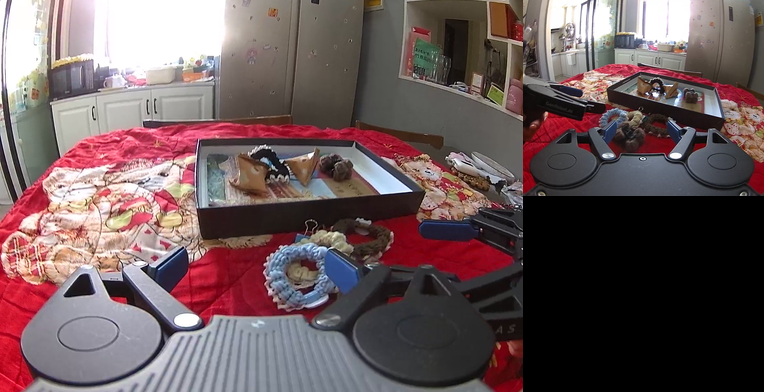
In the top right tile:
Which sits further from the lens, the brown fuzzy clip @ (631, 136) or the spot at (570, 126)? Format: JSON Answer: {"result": "spot at (570, 126)"}
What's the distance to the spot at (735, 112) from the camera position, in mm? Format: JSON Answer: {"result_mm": 285}
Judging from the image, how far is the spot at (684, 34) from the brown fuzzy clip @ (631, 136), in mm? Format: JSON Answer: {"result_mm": 2189}
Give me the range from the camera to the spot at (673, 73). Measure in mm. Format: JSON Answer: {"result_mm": 587}
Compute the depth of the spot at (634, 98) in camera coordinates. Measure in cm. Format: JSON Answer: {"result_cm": 28.4}
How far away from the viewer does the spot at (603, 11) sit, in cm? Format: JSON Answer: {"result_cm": 165.0}
